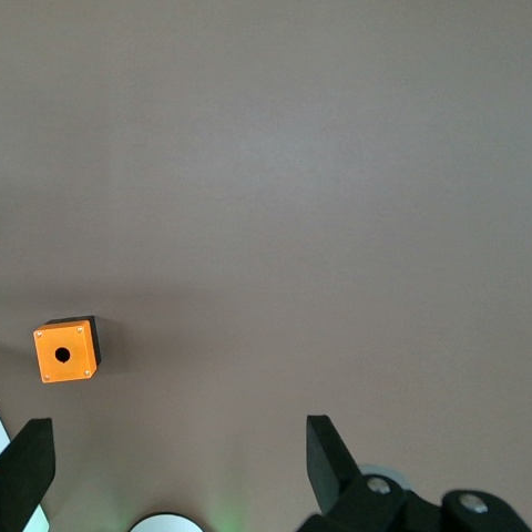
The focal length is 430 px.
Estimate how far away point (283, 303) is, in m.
0.657
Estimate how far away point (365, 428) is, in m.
0.685
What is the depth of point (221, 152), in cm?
62.6
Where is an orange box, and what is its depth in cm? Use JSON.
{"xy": [67, 343], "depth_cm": 60.1}
